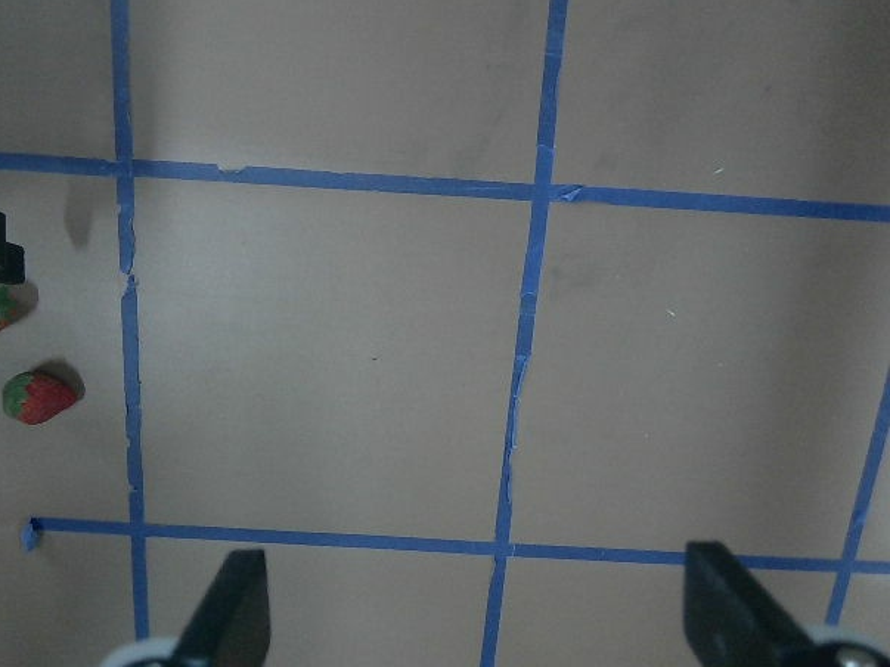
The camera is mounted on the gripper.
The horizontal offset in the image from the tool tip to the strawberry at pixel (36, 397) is 240 mm left.
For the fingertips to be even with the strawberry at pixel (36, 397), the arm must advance 238 mm.
